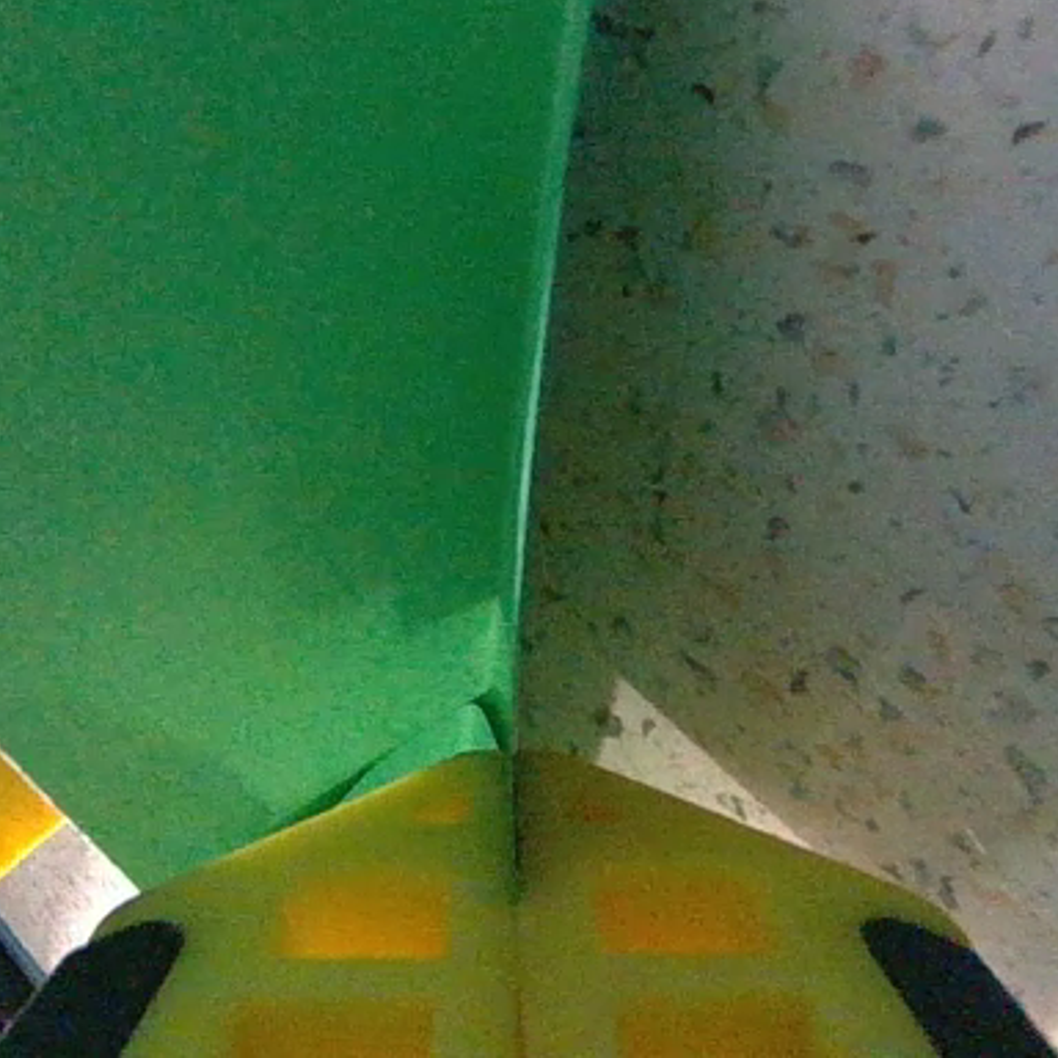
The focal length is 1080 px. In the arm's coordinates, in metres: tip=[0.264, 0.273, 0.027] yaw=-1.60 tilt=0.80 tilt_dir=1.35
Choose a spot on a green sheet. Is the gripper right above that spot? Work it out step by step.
Green sheet: at (95, 95)
Spot straight below the gripper: (649, 719)
Error right in the picture ≈ -0.013 m
Error up in the picture ≈ 0.060 m
Picture right, in the arm's axes = (cos(yaw), sin(yaw)) = (cos(-1.60), sin(-1.60)) = (-0.029, -1.000)
Picture up, in the arm's axes = (-sin(yaw), cos(yaw)) = (1.000, -0.029)
Move = error right × picture right + error up × picture up = -0.013 × (-0.029, -1.000) + 0.060 × (1.000, -0.029) = (0.060, 0.011) m
Goal = tip + move = (0.264, 0.273) + (0.060, 0.011) = (0.324, 0.284) m
Distance to move = √(0.060² + 0.011²) = 0.061 m
Lined up (within 0.02 m)? 0.061 ≥ 0.02, so no
